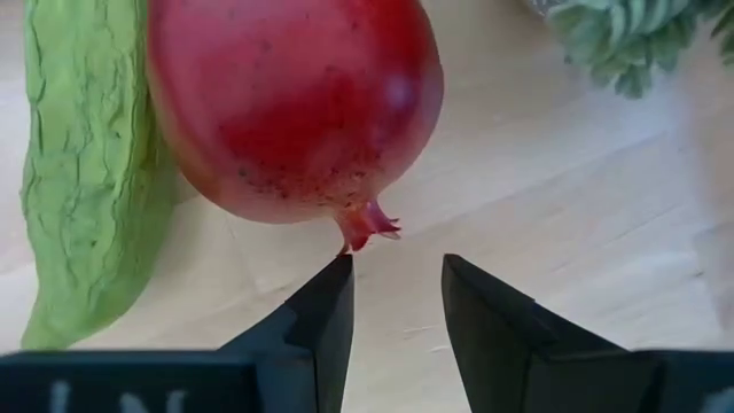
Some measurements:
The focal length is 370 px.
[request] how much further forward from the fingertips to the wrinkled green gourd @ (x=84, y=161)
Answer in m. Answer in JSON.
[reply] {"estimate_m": 0.016}
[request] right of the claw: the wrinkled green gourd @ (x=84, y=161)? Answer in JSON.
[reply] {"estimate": false}
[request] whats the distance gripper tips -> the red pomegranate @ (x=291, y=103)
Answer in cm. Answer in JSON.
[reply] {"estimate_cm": 5.7}
